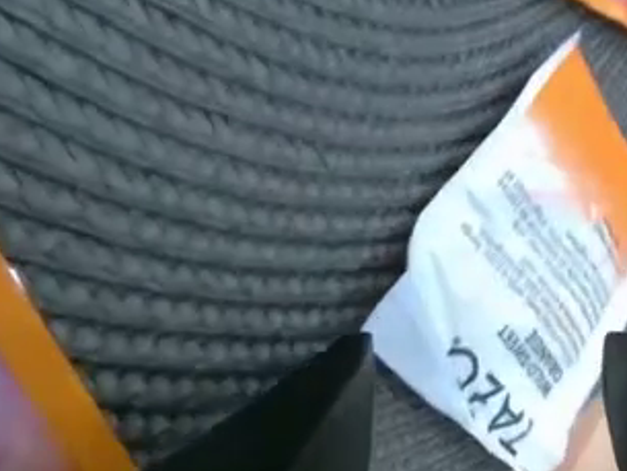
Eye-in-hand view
- The point at column 533, row 241 is how far from the camera?
- Approximately 130mm
- What's the depth to the point at column 486, row 214?
- Approximately 123mm
- How far is the point at column 486, row 214 away from the point at column 216, row 77?
- Approximately 55mm
- What's the distance from my viewpoint to the point at column 68, row 428?
- Approximately 84mm
